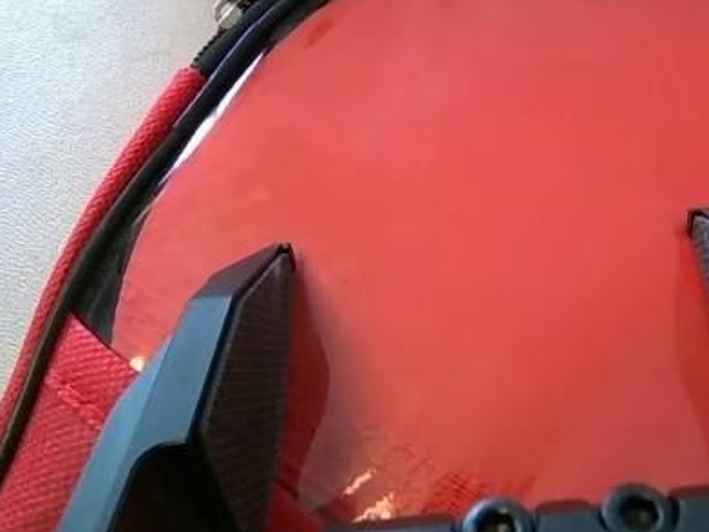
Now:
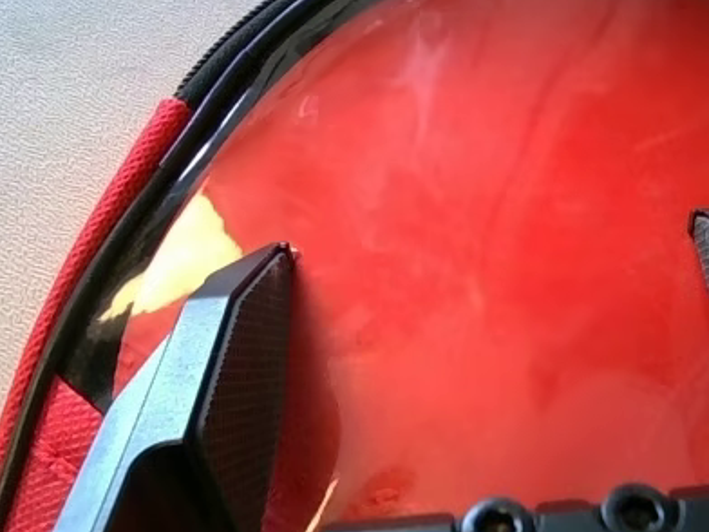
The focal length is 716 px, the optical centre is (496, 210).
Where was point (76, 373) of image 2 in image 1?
[87, 310]
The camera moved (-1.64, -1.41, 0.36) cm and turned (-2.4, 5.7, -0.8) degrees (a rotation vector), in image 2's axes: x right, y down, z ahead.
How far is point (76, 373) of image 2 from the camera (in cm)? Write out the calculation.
Same point in image 1: (87, 310)
Lens distortion: small
Without the rotation = (87, 310) rotated by (2.4, -5.7, 0.8) degrees = (-12, 279)
Shift in y = 279 - 373 = -94 px
Pixels from centre = 279 - 210 = 69 px
Depth = (focal length * move down - pixels from centre * move ahead) / shift = (716 * (-1.41) - 69 * 0.36) / (-94) = (-1009.56 - 24.84) / (-94) = -1034.4 / (-94) = 11.0 cm
